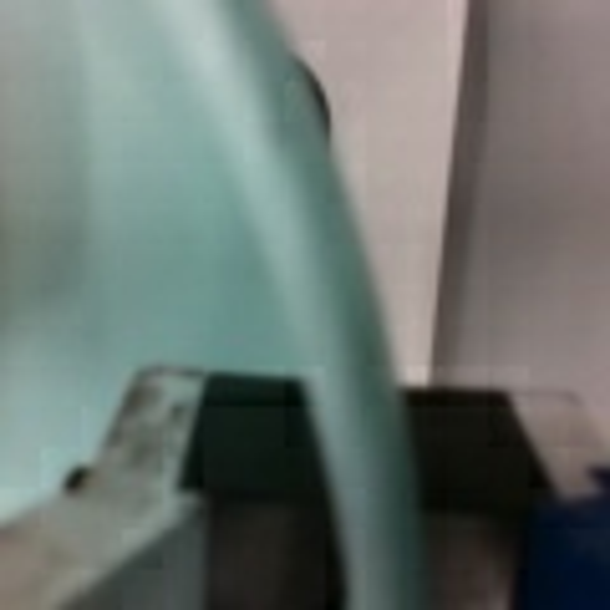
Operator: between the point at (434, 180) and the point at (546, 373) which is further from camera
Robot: point at (546, 373)
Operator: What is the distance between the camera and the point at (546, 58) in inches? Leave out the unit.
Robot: 6.0
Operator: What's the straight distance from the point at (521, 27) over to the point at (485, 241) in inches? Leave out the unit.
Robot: 1.6
